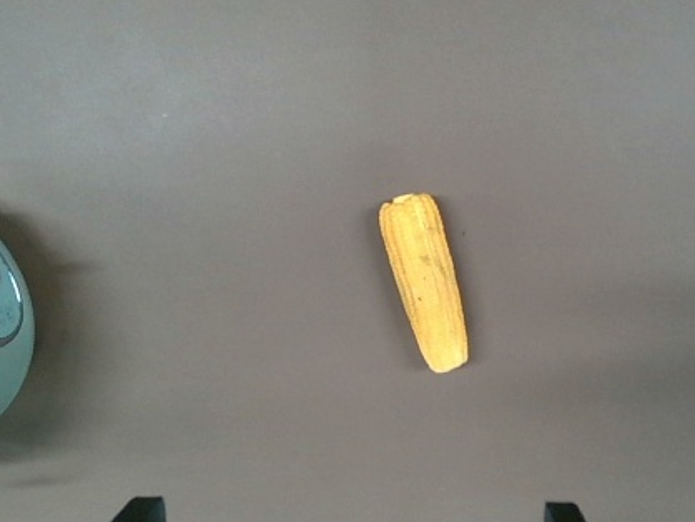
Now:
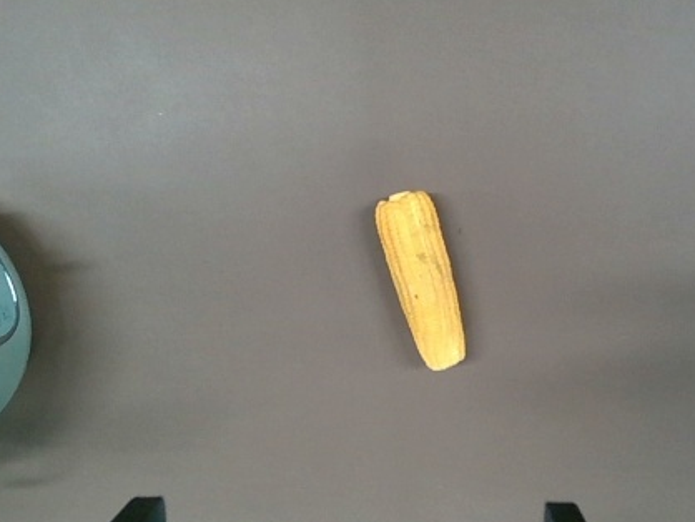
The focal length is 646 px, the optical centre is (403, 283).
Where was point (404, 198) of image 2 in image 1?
[408, 200]
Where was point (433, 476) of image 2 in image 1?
[435, 478]
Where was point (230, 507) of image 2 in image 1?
[232, 509]
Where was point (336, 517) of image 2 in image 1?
[338, 519]
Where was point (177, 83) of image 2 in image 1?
[182, 85]
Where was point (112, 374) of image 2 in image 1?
[115, 375]
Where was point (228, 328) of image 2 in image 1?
[231, 329]
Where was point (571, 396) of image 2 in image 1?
[573, 399]
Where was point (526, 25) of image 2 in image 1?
[530, 29]
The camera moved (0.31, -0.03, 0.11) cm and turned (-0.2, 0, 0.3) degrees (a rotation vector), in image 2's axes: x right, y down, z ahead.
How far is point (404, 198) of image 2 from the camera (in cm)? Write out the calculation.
In image 1: (408, 200)
Lens distortion: small
With the camera's turn undone = (408, 200) rotated by (0.2, 0, -0.3) degrees = (408, 198)
Disparity in x = 408 - 404 = 4 px, too small to triangulate
Depth: about 52.6 cm
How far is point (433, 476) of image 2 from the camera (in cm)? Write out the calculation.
In image 1: (435, 478)
Lens distortion: small
With the camera's turn undone = (435, 478) rotated by (0.2, 0, -0.3) degrees = (436, 475)
Disparity in x = 436 - 433 = 3 px, too small to triangulate
Depth: about 61.6 cm
